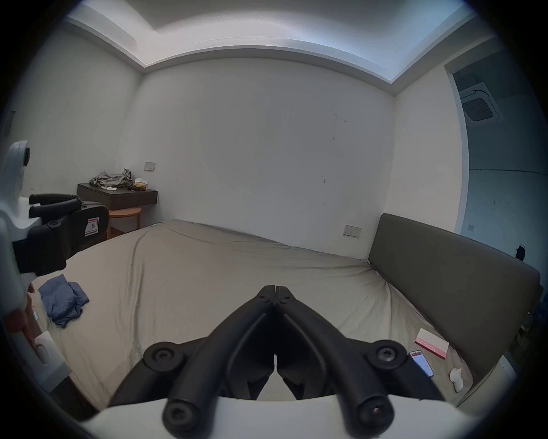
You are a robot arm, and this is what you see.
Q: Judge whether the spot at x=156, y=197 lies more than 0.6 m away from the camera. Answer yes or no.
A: yes
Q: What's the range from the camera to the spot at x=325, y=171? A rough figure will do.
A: 1.3 m
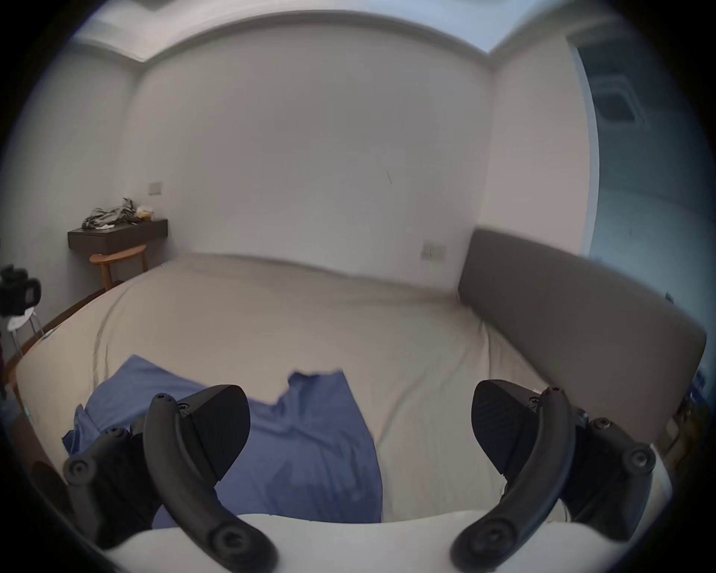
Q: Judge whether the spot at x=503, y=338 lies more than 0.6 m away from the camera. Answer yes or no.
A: yes
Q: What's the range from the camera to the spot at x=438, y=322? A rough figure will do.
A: 1.0 m
